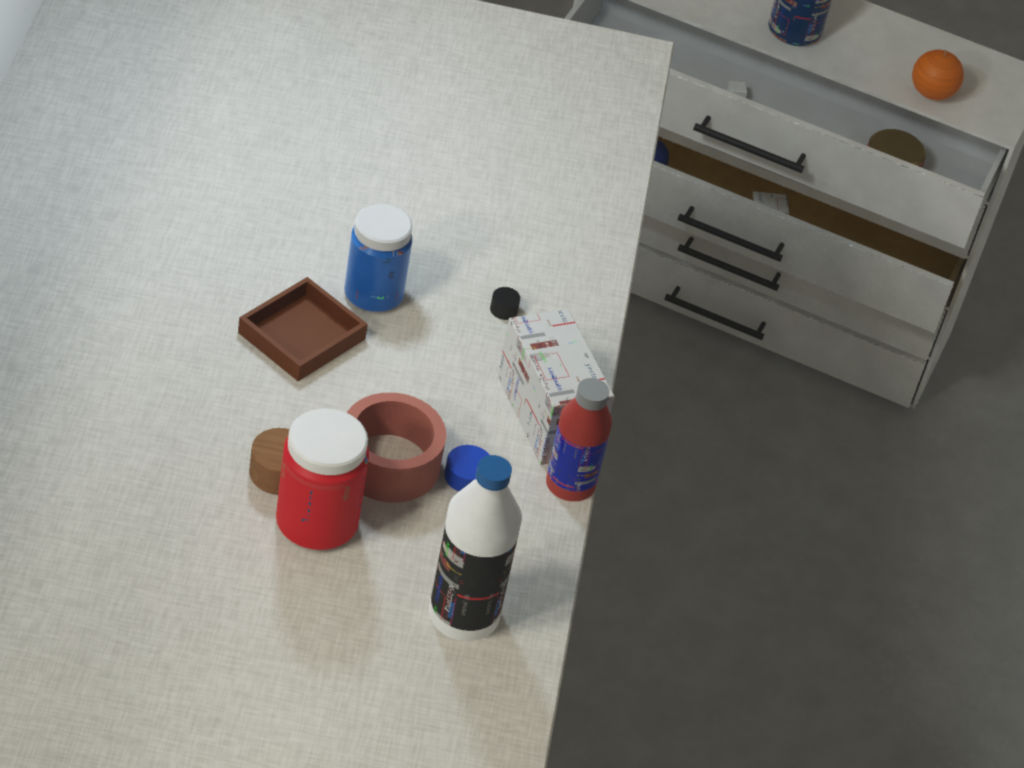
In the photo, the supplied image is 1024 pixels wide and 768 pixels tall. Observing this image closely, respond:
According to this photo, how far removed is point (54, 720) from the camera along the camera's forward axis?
2103 mm

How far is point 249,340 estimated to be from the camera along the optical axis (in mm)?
2450

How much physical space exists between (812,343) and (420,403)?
158.3cm

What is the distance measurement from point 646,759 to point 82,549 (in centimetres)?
126.2

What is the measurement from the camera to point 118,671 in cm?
214.8

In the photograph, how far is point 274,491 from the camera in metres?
2.312

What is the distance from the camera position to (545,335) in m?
2.399

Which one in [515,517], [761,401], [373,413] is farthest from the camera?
[761,401]

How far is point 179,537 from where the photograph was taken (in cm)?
226.4

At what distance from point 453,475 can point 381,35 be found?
0.692m

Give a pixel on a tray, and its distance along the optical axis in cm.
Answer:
(302, 328), 247.1 cm

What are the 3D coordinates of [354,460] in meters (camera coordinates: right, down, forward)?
(-0.141, 0.069, 2.202)

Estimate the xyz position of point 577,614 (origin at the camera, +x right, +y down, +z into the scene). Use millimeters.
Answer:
(92, 325, 3462)

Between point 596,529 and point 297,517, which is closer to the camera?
point 297,517

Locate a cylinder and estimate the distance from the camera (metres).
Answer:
(463, 465), 2.350 metres

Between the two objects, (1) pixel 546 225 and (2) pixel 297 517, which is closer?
(2) pixel 297 517

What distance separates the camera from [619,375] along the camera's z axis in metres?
3.807

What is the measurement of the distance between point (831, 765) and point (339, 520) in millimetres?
1307

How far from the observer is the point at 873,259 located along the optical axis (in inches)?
142.16
